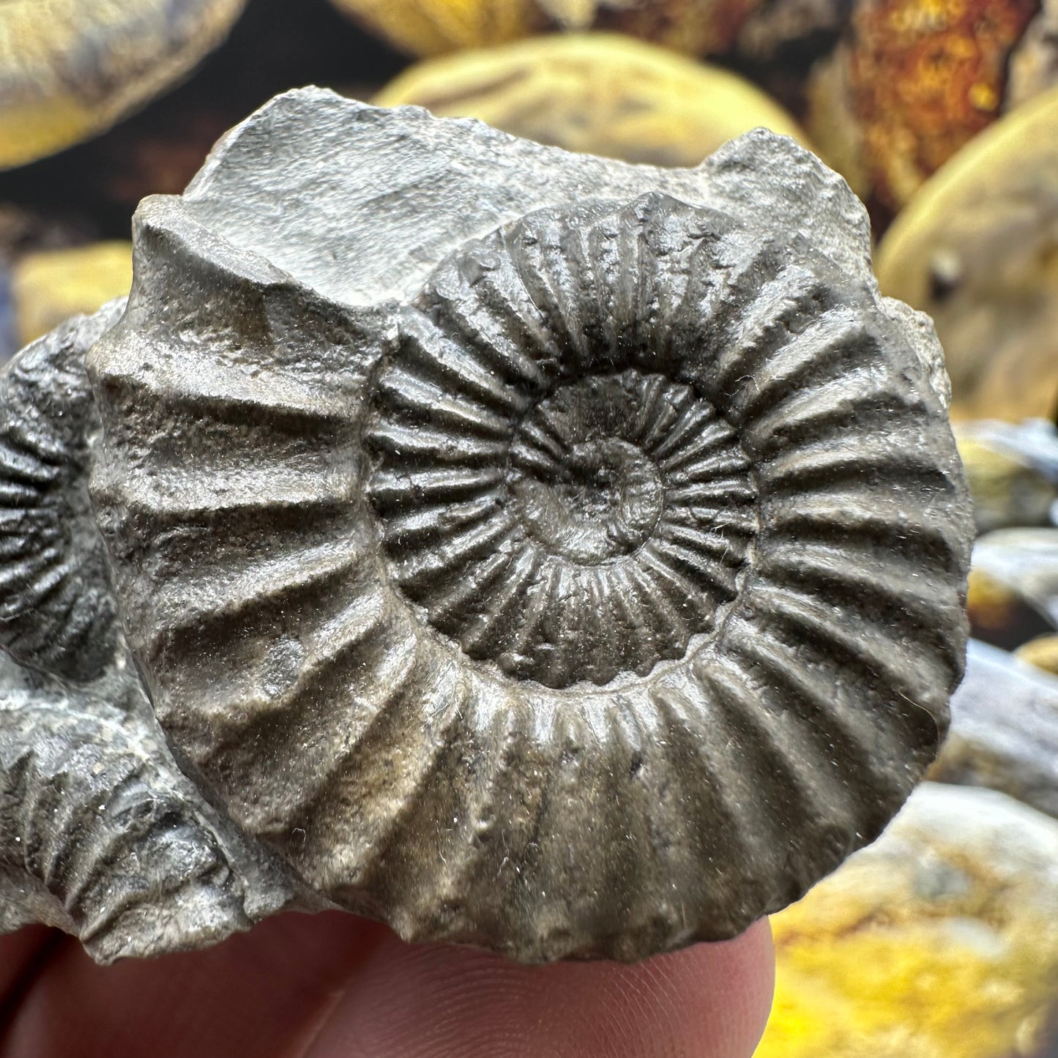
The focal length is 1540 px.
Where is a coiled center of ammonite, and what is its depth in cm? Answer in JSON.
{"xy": [562, 518], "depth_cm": 7.2}
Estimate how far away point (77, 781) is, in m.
0.08
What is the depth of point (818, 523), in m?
0.07
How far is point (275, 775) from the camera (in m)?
0.07
